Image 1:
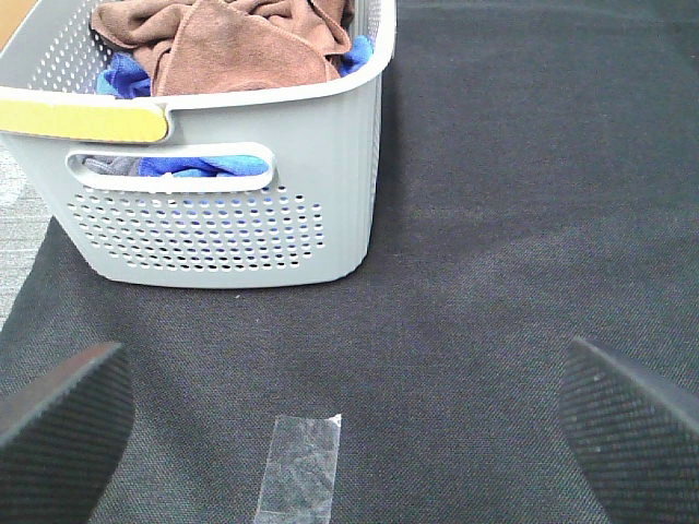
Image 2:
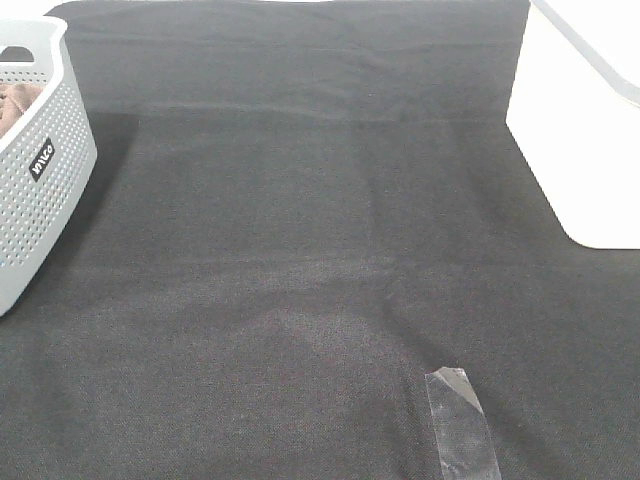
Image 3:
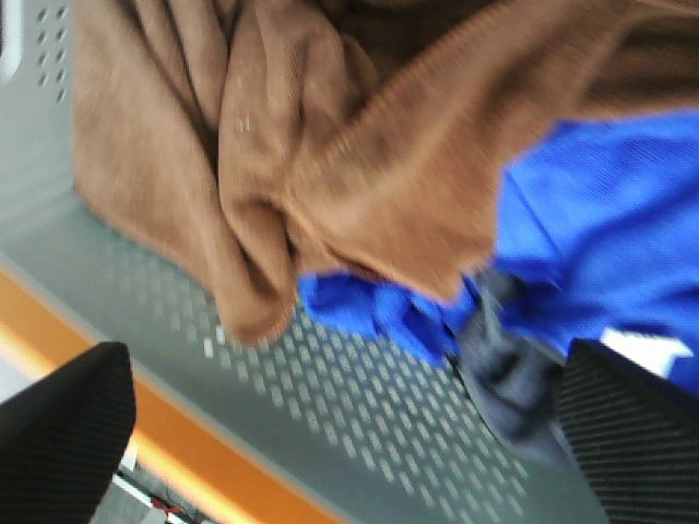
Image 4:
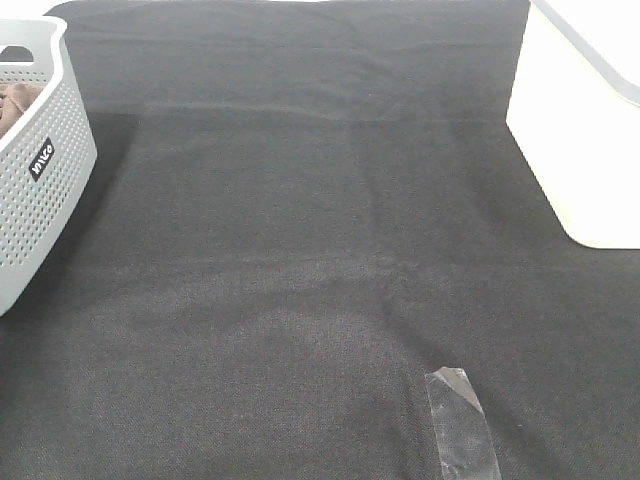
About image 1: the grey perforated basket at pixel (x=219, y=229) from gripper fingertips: 261 millimeters
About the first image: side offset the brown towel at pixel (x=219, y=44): 102 millimeters to the left
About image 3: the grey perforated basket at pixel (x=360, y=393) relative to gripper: 9 millimeters to the right / 106 millimeters down / 136 millimeters forward
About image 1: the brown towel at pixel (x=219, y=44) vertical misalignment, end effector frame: 63 millimeters up
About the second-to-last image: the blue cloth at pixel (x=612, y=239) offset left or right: 116 millimeters to the right
